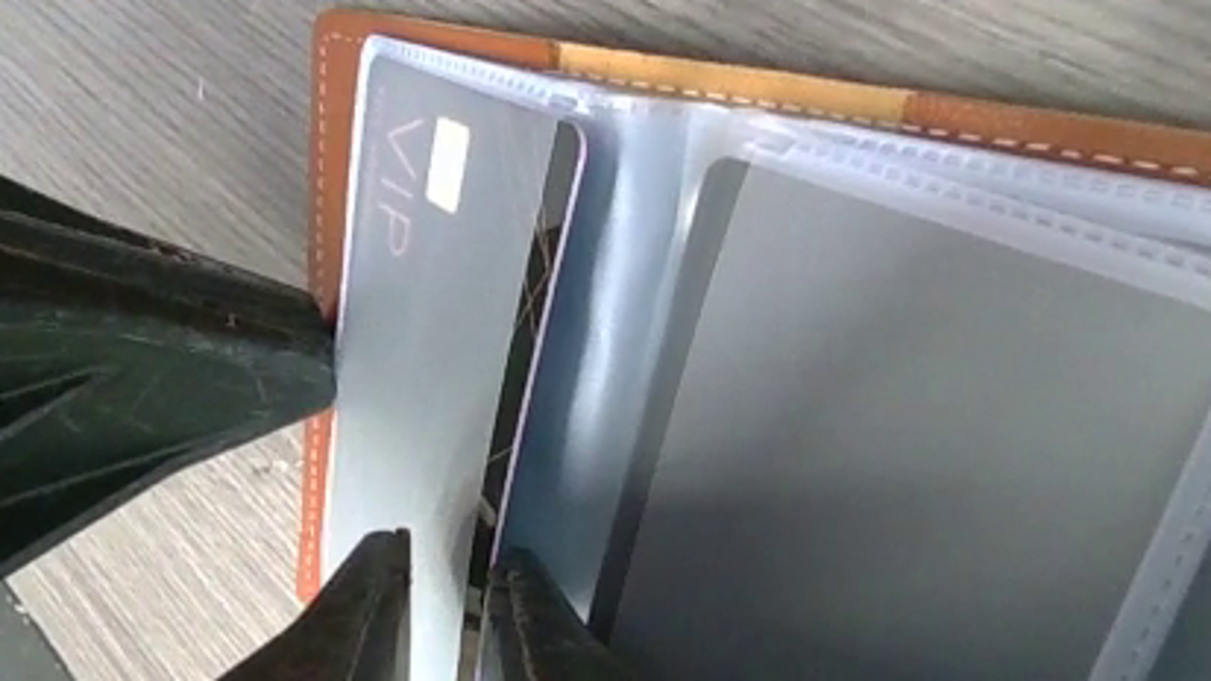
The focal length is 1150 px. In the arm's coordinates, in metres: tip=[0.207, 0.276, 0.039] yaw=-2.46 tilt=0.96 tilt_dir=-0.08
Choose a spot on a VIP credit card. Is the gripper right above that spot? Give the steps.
VIP credit card: pixel (417, 309)
Where the gripper would land: (474, 551)
Gap right in the picture ≈ -0.017 m
Gap up in the picture ≈ 0.030 m
Picture right, in the arm's axes = (cos(yaw), sin(yaw)) = (cos(-2.46), sin(-2.46)) = (-0.777, -0.630)
Picture up, in the arm's axes = (-sin(yaw), cos(yaw)) = (0.630, -0.777)
Move = gap right × picture right + gap up × picture up = -0.017 × (-0.777, -0.630) + 0.030 × (0.630, -0.777) = (0.032, -0.013) m
Goal = tip + move = (0.207, 0.276) + (0.032, -0.013) = (0.239, 0.263) m
Length of the move = √(0.032² + (-0.013)²) = 0.035 m
Lined up (within 0.02 m)? 0.035 ≥ 0.02, so no
